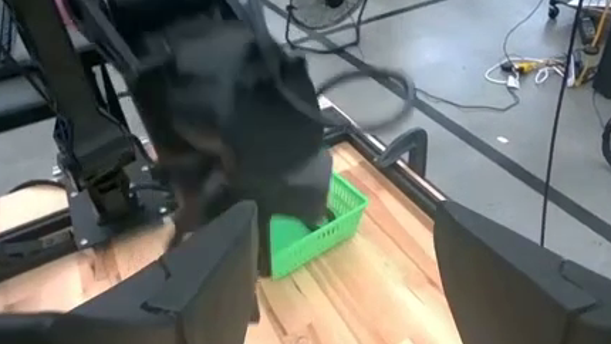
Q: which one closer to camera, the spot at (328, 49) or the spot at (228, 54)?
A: The spot at (228, 54)
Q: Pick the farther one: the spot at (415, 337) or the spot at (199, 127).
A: The spot at (415, 337)
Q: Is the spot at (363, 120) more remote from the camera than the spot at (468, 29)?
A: No
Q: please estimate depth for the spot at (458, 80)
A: 2.51 metres
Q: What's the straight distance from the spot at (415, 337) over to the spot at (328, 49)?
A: 2.63 metres
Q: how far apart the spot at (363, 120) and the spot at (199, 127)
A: 2.06 metres
